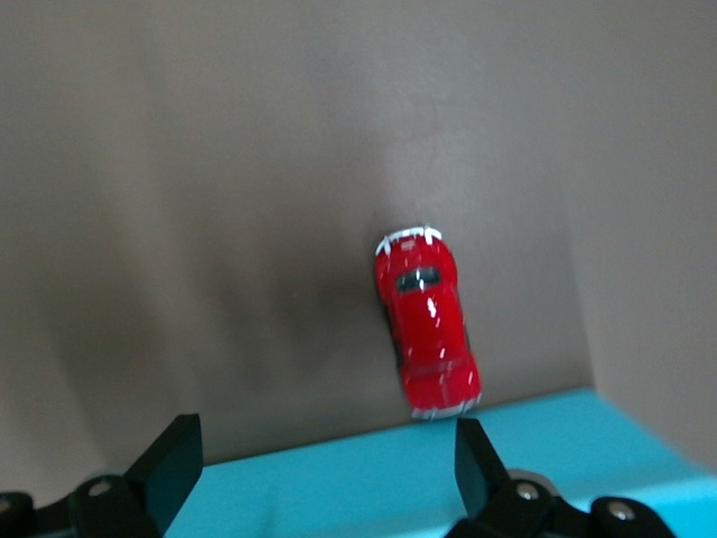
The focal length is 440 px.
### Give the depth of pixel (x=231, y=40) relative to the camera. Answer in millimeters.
~240 millimeters

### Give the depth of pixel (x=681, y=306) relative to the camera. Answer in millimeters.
~264 millimeters

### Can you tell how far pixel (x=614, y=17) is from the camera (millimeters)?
~232 millimeters

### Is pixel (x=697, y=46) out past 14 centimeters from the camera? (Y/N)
Y

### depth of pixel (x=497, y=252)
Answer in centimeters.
~26.1 centimeters

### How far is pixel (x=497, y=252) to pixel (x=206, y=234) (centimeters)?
~17.7 centimeters

